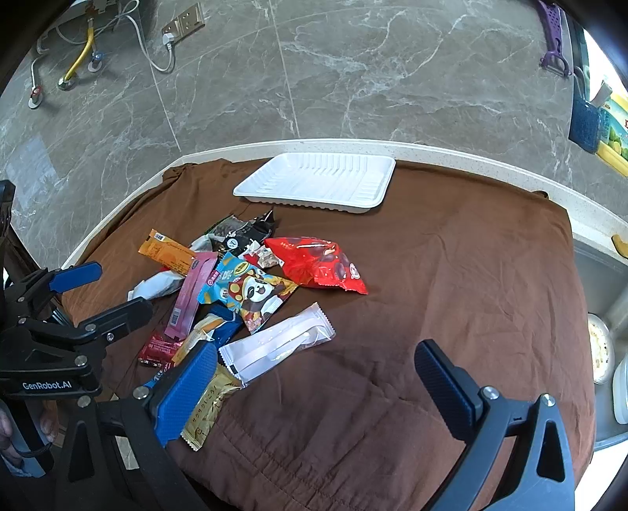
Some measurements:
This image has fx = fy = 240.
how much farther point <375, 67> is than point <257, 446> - 0.17 m.
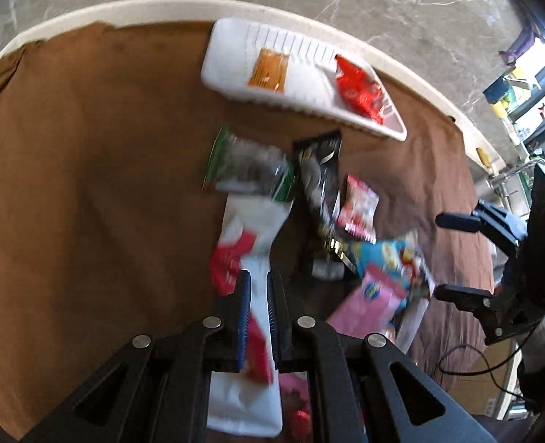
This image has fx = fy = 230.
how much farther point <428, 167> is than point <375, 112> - 0.06 m.
